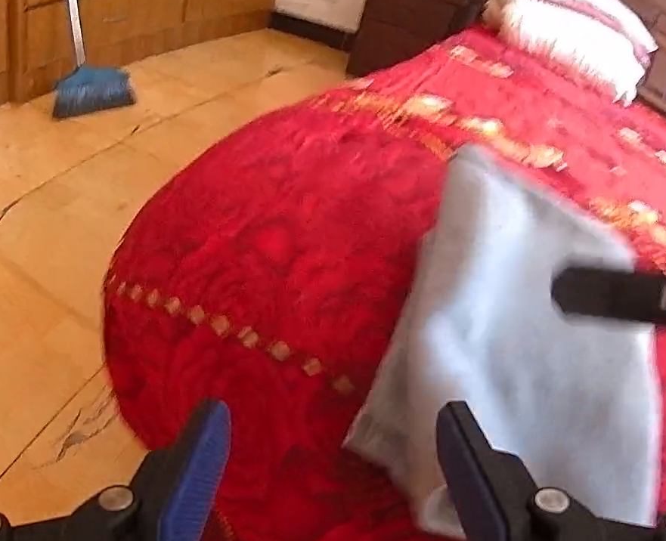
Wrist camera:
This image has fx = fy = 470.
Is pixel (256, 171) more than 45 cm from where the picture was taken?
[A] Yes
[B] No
[B]

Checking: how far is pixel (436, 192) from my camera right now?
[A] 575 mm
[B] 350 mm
[B]

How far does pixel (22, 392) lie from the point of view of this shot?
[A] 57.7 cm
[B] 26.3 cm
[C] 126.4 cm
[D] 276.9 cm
[A]

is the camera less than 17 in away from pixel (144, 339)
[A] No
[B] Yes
[B]

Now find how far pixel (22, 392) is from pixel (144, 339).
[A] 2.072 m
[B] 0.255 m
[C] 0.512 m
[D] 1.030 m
[C]

